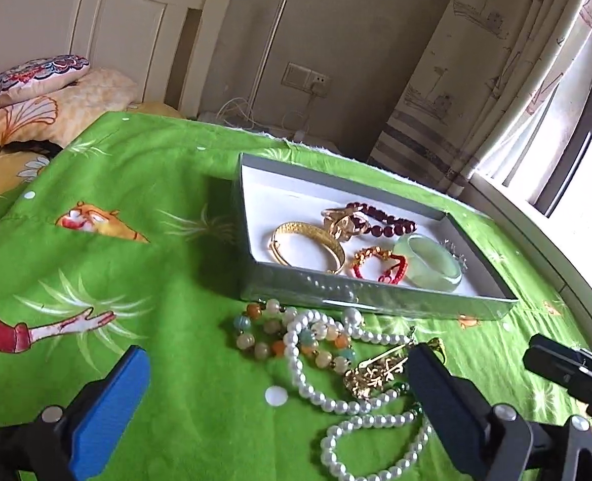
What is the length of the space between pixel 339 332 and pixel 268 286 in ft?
0.173

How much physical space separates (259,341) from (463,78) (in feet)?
3.159

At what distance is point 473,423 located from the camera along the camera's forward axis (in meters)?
0.061

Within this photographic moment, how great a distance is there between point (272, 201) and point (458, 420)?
257 millimetres

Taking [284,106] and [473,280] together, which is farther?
[284,106]

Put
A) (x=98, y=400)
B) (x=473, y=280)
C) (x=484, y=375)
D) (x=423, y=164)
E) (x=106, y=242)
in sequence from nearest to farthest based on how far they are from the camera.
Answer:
(x=98, y=400), (x=106, y=242), (x=484, y=375), (x=473, y=280), (x=423, y=164)

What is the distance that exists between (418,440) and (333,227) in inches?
7.48

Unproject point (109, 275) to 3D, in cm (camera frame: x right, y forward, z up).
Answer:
(-11.3, 16.4, -2.0)

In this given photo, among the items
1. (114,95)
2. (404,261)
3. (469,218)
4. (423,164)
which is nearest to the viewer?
(404,261)

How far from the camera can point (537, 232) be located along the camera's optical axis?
537 mm

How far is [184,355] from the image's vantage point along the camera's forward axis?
145 millimetres

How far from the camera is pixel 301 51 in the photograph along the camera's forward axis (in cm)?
95.5

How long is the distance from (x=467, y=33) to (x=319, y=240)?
36.66 inches

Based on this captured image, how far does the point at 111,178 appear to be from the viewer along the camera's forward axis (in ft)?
0.799

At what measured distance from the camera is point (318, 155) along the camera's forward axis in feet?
1.513

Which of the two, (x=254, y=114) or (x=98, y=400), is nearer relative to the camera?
(x=98, y=400)

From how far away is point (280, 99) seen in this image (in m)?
1.050

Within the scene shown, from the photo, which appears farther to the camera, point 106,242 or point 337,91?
point 337,91

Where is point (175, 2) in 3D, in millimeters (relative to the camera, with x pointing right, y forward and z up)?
(-367, 734, 777)

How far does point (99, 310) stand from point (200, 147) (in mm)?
269

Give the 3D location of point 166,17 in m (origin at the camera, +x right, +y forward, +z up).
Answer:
(-0.403, 0.760, 0.734)

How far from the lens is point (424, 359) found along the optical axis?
0.095 m

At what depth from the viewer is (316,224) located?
0.967 feet
